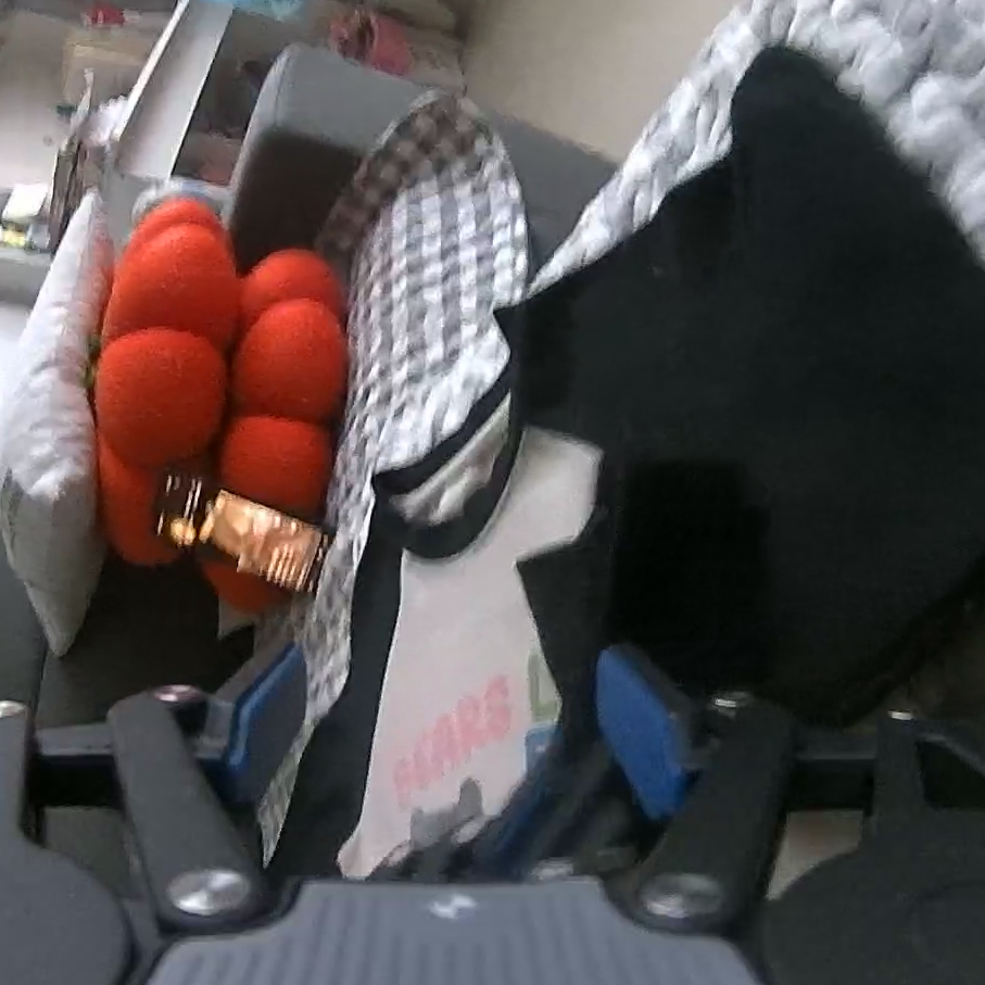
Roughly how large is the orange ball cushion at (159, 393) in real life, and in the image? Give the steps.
True span ≈ 12.4 cm
Opposite edges: (153, 468), (166, 329)
Span in the image = √((166 - 153)² + (468 - 329)²) = 140 px
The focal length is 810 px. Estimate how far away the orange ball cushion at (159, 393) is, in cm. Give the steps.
Distance from the camera = focal length × true span / span in the image = 810 × 12.4 / 140 = 71.7 cm
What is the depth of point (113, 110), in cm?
133.0
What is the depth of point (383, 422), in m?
0.631
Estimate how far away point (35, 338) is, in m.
0.738
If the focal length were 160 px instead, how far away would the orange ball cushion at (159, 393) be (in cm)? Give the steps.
Distance from the camera = focal length × true span / span in the image = 160 × 12.4 / 140 = 14.2 cm
